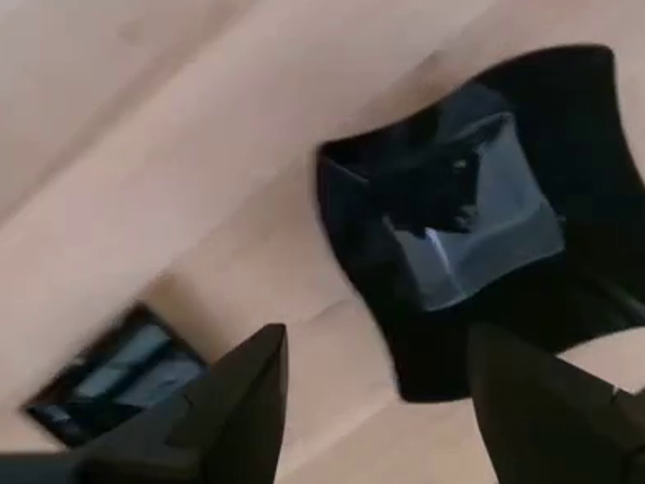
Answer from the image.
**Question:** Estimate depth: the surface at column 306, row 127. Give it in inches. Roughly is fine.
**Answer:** Around 7 in.

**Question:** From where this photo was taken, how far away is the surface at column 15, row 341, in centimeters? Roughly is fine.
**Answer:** Around 20 cm.

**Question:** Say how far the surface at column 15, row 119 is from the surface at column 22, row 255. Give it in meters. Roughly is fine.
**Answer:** Around 0.05 m.

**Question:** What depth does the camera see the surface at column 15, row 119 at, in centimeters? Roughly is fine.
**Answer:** Around 18 cm.

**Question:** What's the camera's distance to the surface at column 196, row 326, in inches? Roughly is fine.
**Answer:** Around 8 in.

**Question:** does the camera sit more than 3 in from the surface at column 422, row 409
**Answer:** Yes.

